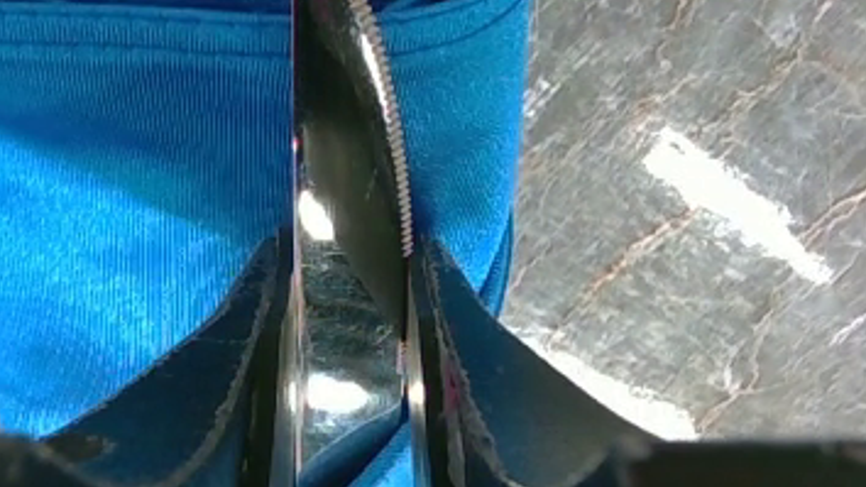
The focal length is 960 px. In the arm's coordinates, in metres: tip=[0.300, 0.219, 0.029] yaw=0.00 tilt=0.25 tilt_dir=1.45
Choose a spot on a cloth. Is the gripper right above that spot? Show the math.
Cloth: pixel (74, 77)
Where the gripper would land: (355, 256)
Offset right in the picture ≈ -0.039 m
Offset up in the picture ≈ 0.030 m
Picture right, in the arm's axes = (cos(yaw), sin(yaw)) = (cos(0.00), sin(0.00)) = (1.000, 0.000)
Picture up, in the arm's axes = (-sin(yaw), cos(yaw)) = (0.000, 1.000)
Move = offset right × picture right + offset up × picture up = -0.039 × (1.000, 0.000) + 0.030 × (0.000, 1.000) = (-0.039, 0.030) m
New position = tip + move = (0.300, 0.219) + (-0.039, 0.030) = (0.261, 0.249) m
Length of the move = √((-0.039)² + 0.030²) = 0.049 m
Lined up (within 0.02 m)? 0.049 ≥ 0.02, so no
